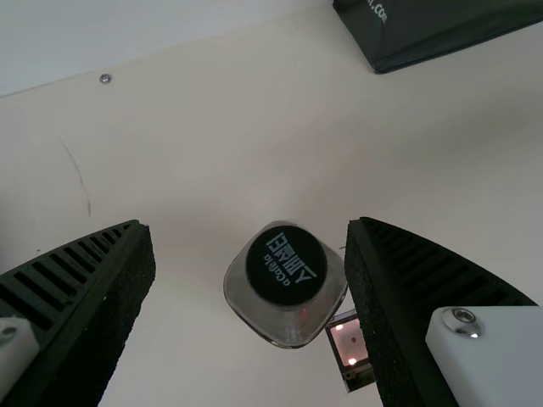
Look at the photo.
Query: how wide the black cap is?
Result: Close to 3.7 cm.
